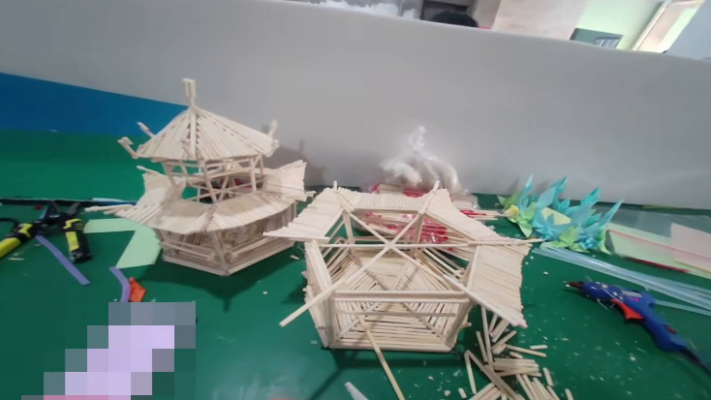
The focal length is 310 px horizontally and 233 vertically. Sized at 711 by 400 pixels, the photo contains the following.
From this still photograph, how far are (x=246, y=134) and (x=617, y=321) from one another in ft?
1.95

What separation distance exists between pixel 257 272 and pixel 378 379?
0.23 metres

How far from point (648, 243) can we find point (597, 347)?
39.8cm

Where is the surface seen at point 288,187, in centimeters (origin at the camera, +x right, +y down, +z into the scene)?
(-9.8, -2.4, 46.9)

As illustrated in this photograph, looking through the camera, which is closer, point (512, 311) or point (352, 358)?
point (512, 311)

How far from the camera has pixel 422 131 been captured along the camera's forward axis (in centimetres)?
54.7

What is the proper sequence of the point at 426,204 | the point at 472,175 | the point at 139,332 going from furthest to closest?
1. the point at 472,175
2. the point at 426,204
3. the point at 139,332

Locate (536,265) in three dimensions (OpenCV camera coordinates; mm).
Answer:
(303, 147, 482)

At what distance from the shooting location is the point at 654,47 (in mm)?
5415

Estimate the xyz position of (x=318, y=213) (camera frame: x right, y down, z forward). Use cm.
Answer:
(-4.7, 2.4, 40.0)

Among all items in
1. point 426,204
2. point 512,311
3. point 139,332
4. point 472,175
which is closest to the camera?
point 512,311

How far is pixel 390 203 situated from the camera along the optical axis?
1.416 ft

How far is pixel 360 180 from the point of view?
0.66 metres

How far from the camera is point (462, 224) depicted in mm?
385

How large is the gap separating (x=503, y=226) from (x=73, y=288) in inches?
26.13

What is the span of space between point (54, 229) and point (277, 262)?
34.5 cm

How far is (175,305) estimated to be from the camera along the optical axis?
353mm

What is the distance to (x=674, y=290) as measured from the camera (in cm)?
44.8

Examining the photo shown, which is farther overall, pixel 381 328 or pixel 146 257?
pixel 146 257

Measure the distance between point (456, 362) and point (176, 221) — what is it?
1.251ft

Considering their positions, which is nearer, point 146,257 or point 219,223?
point 219,223

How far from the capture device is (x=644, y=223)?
25.31 inches

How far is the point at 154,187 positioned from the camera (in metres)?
0.47
